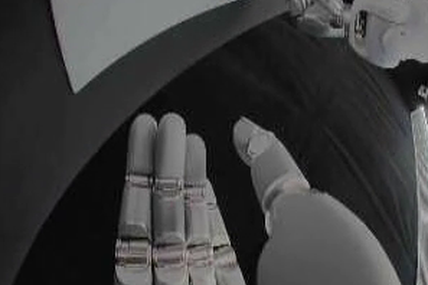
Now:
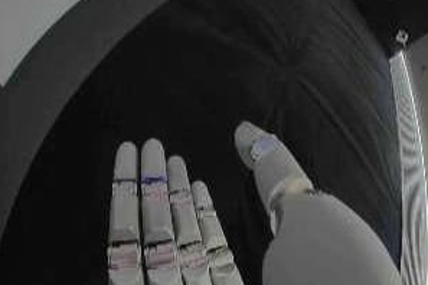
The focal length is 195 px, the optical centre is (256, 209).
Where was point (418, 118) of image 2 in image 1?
out of view
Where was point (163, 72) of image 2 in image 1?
[201, 108]
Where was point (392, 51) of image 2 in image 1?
[414, 105]
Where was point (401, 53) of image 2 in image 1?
[422, 108]
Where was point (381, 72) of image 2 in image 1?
[402, 127]
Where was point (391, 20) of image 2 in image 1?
[413, 77]
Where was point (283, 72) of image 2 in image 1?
[310, 123]
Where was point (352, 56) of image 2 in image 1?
[375, 111]
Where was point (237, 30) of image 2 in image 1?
[270, 78]
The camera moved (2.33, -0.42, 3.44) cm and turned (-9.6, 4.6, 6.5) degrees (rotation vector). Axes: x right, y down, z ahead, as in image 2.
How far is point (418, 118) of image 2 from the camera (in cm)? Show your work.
Same point in image 1: out of view, so can't triangulate
Depth ≈ 139.3 cm
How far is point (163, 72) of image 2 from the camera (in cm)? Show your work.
Same point in image 1: (201, 108)
Lens distortion: too large to triangulate
Depth ≈ 53.5 cm
